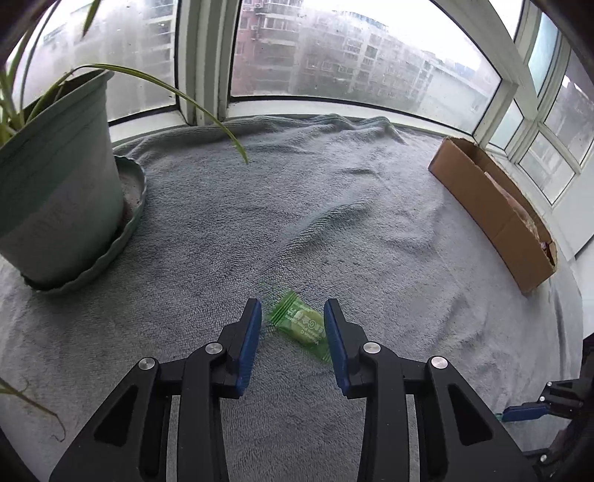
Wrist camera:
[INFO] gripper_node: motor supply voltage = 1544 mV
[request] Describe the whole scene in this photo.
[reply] A black two-fingered gripper reaches toward a small green wrapped item lying on a grey cloth. A potted plant stands on the left and an open cardboard box sits on the right. Behind them, curved windows look out on hazy buildings.
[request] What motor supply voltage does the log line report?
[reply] 1544 mV
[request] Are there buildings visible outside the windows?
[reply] Yes, buildings can be seen through the glass.
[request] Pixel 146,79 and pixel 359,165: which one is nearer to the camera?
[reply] Pixel 146,79.
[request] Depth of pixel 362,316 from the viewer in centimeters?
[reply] 13.8 centimetres.
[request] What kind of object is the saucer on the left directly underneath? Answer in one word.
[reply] Pot
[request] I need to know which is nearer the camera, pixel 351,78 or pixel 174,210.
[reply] Pixel 174,210.
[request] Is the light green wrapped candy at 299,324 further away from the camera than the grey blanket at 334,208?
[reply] No.
